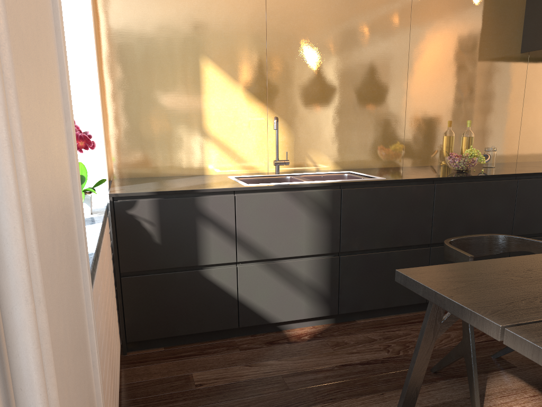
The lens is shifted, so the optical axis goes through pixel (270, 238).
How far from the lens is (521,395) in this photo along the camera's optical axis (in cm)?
214

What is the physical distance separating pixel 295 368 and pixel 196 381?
1.65ft

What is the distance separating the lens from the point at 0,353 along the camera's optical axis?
1.51 ft

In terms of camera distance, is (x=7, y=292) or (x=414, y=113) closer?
(x=7, y=292)

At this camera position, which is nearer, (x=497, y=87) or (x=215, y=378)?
(x=215, y=378)

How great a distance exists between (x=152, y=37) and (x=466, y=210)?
225 centimetres

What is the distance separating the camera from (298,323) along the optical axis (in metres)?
2.86

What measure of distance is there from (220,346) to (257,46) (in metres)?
1.92

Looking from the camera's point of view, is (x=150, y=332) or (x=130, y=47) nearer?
(x=150, y=332)

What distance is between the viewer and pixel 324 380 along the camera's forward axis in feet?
7.49

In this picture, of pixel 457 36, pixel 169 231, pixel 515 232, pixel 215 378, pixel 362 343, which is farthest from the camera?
pixel 457 36

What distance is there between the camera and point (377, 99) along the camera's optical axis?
134 inches

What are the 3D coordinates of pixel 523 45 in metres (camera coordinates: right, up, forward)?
(1.95, 1.49, 3.62)

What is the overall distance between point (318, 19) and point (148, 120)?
51.9 inches

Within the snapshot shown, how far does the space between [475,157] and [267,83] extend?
147 cm

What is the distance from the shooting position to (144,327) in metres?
2.55

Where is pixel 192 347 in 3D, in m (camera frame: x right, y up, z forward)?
(-0.44, -0.61, 2.64)

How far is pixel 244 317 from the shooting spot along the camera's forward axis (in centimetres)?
271

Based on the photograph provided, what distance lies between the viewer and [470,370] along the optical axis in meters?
2.00

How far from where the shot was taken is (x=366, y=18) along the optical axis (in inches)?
128

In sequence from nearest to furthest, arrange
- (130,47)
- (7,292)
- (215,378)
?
(7,292) < (215,378) < (130,47)

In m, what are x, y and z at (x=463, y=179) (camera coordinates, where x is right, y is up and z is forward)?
(1.21, 0.37, 2.95)

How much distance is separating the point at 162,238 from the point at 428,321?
4.59 feet
